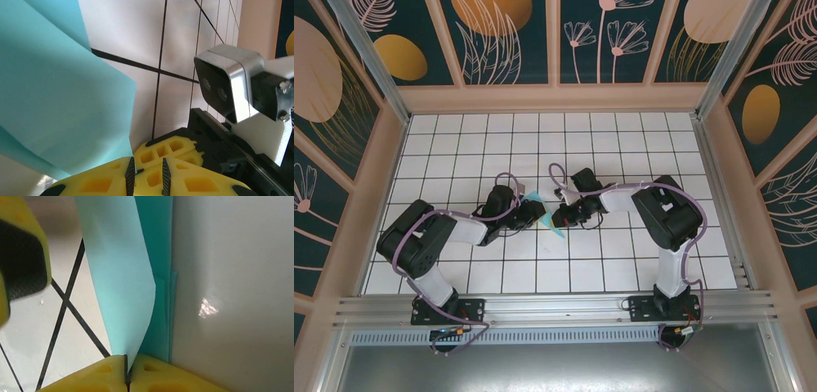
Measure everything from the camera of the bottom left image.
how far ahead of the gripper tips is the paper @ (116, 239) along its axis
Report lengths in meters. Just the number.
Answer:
0.017
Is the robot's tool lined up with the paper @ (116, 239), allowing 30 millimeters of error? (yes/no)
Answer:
no
